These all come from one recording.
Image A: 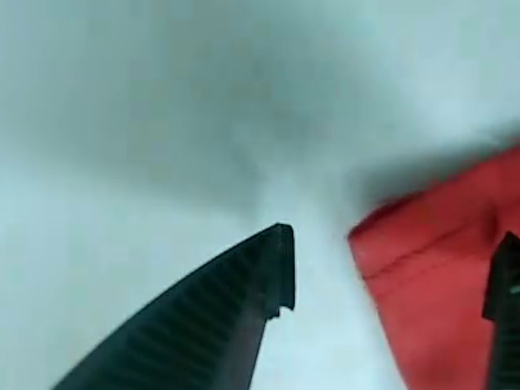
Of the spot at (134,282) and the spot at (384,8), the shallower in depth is the spot at (384,8).
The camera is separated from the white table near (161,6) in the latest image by 11.5 centimetres.
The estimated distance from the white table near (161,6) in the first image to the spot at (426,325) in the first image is 10.6 centimetres.
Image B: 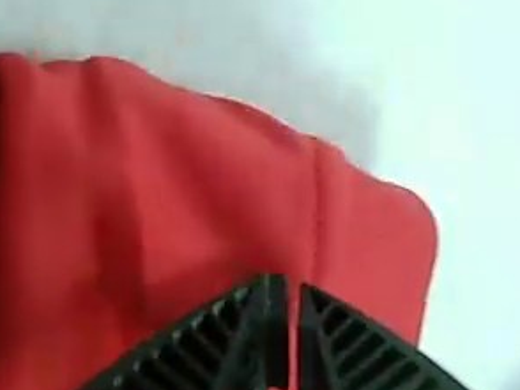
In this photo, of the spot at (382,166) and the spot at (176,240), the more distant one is the spot at (382,166).
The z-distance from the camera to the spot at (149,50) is 15.7 centimetres.
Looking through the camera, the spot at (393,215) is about 15.3 centimetres away.
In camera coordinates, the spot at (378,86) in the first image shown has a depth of 12.3 centimetres.
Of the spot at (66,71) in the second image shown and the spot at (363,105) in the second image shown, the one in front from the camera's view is the spot at (66,71) in the second image shown.
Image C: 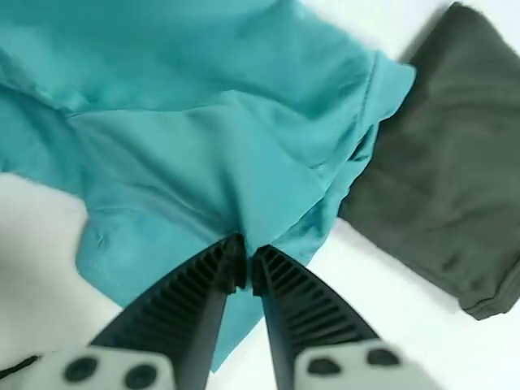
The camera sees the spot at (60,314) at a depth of 22.6 centimetres.
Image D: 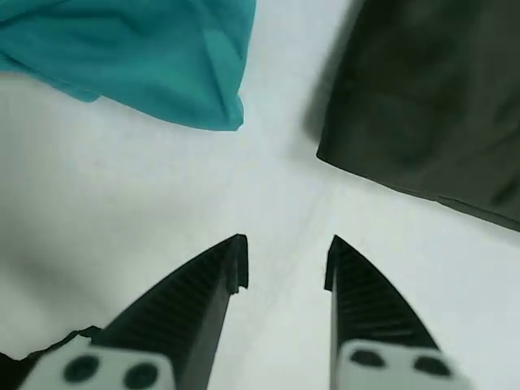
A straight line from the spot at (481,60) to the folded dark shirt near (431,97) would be 2.5 centimetres long.
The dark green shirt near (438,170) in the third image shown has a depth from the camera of 22.6 centimetres.
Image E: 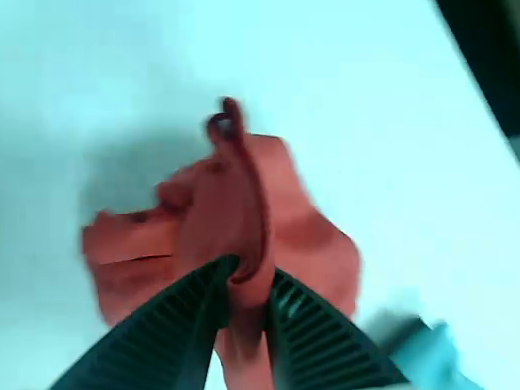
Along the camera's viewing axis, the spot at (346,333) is 10.1 centimetres out.
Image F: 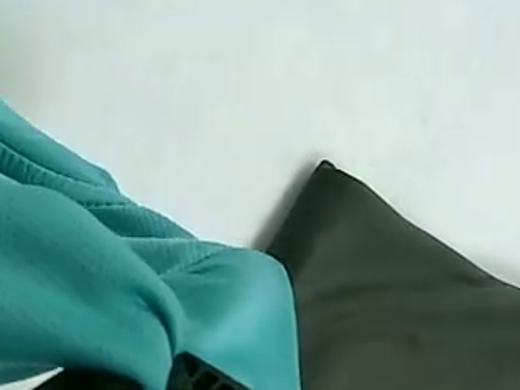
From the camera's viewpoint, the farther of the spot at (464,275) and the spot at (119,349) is the spot at (464,275).
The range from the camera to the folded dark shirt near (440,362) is 31.6 centimetres.
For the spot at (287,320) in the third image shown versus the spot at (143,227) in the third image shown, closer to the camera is the spot at (287,320) in the third image shown.
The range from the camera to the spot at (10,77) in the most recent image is 28.4 centimetres.
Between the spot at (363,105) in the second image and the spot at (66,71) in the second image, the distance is 5.8 centimetres.
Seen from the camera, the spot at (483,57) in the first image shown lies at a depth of 11.9 centimetres.
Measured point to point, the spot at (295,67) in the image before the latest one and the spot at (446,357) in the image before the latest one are 24.1 centimetres apart.
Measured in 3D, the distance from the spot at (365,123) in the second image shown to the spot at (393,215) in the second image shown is 2.2 centimetres.
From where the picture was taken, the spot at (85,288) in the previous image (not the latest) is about 28.8 centimetres away.
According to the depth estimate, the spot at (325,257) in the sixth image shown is 30.5 centimetres from the camera.
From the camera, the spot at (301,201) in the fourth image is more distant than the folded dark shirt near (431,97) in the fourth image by 5.1 centimetres.
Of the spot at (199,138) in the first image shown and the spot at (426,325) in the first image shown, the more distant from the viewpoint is the spot at (426,325) in the first image shown.
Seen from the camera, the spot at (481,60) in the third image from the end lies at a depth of 15.5 centimetres.
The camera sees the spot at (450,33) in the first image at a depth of 11.7 centimetres.
